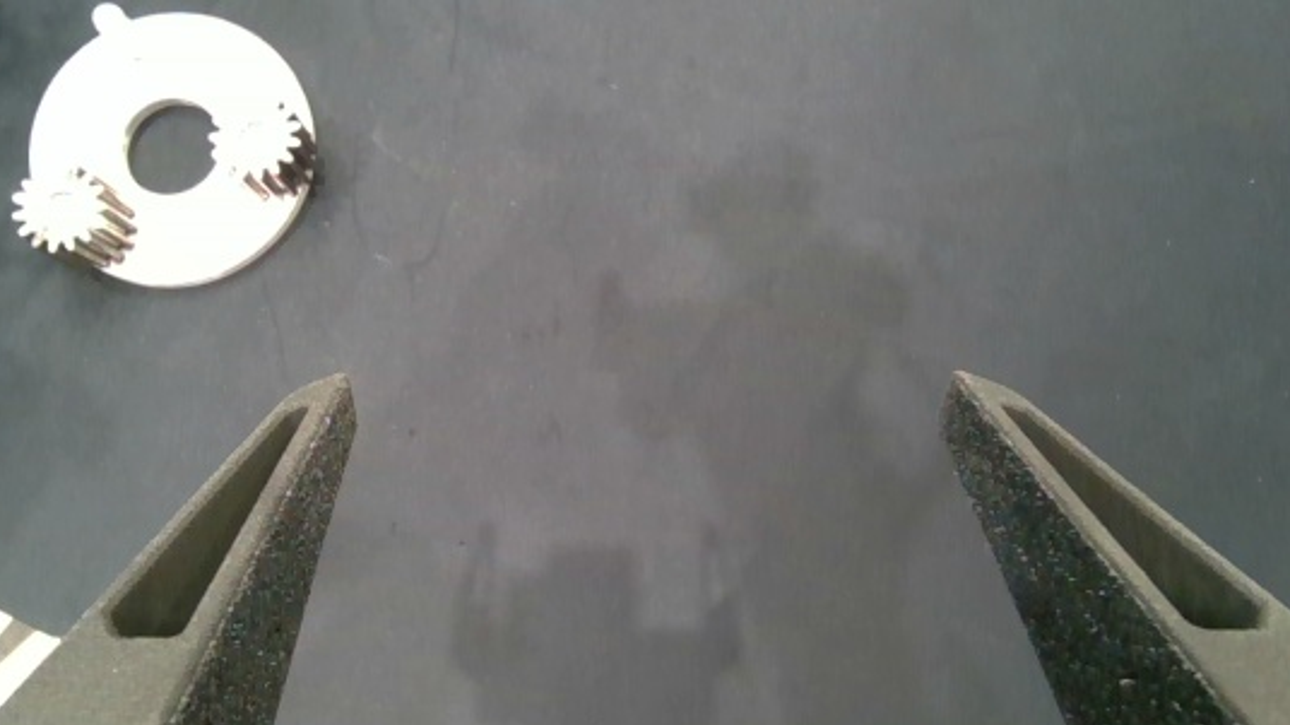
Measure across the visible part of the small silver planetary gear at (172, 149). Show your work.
Real size ≈ 14.2 cm
Opposite edges: (39, 105), (308, 195)
Size in pixels = √((308 − 39)² + (195 − 105)²) = 284 px
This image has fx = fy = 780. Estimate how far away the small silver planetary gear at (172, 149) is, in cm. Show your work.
Distance = focal length × real size ÷ size in pixels = 780 × 14.2 ÷ 284 = 39.0 cm
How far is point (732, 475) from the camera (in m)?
0.37
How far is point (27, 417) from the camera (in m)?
0.37
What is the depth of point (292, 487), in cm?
9.9
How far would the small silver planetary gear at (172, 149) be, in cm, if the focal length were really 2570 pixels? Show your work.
Distance = focal length × real size ÷ size in pixels = 2570 × 14.2 ÷ 284 = 128.5 cm
